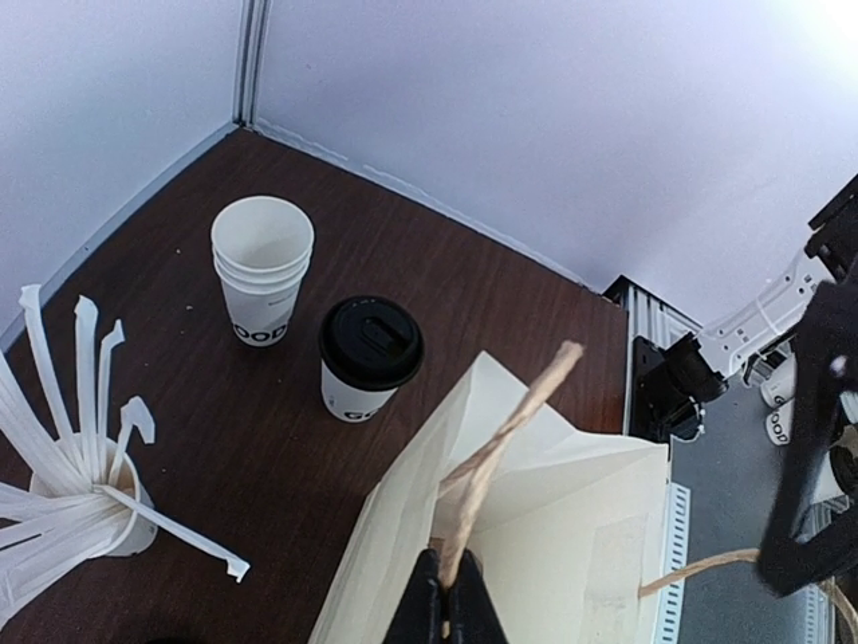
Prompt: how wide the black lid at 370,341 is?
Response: 8.4 centimetres

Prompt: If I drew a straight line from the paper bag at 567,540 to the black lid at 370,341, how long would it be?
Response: 21.2 centimetres

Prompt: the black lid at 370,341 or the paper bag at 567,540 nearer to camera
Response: the paper bag

